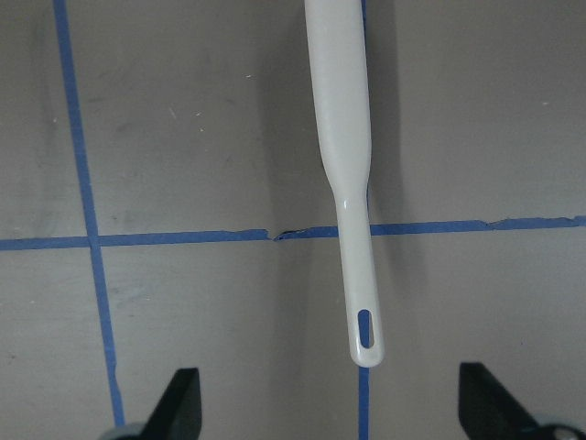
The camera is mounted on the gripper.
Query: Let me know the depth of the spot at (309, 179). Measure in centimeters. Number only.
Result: 36.3
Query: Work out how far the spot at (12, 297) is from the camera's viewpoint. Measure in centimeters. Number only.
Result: 38.6
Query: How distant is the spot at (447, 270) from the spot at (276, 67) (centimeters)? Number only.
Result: 23.0
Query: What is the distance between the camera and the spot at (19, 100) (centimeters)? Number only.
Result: 34.8
